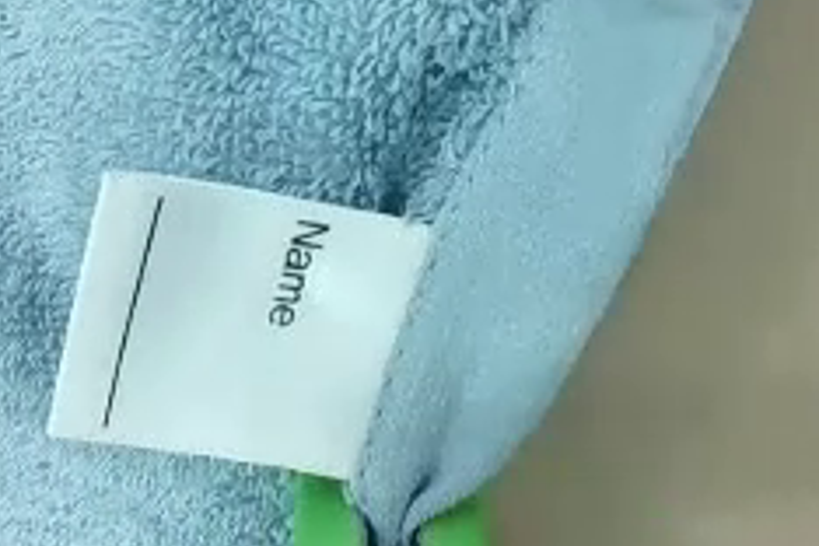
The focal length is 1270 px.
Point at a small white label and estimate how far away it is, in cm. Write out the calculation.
Position in the image: (239, 316)
Opposite edges: (80, 298), (386, 357)
Size in the image = √((386 − 80)² + (357 − 298)²) = 312 px
Real size ≈ 3.6 cm
Depth = focal length × real size / size in the image = 1270 × 3.6 / 312 = 14.7 cm
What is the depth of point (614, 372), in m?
0.148
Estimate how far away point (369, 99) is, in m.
0.136
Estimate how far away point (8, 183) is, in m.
0.144
